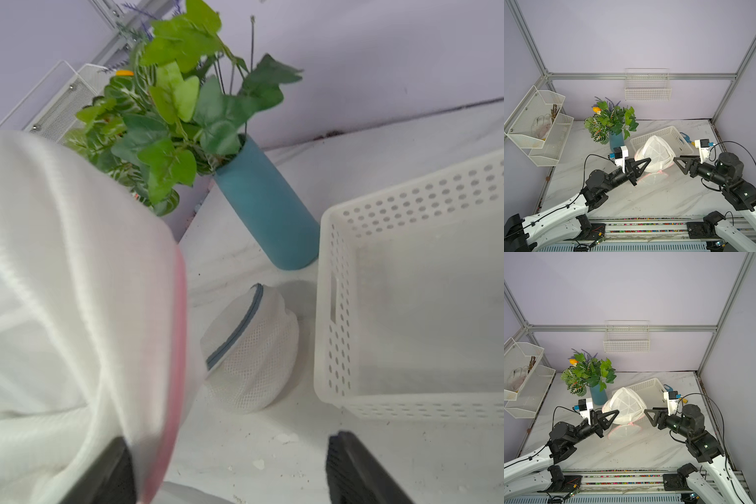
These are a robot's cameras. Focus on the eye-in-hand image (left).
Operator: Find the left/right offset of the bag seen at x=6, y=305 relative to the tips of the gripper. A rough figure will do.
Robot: 68 mm to the left
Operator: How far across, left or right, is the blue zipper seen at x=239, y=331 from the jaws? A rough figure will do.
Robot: 10 mm to the right
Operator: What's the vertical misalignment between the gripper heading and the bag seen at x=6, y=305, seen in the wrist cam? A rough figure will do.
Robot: 32 mm up
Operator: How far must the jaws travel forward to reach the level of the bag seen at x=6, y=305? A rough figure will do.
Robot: 21 mm
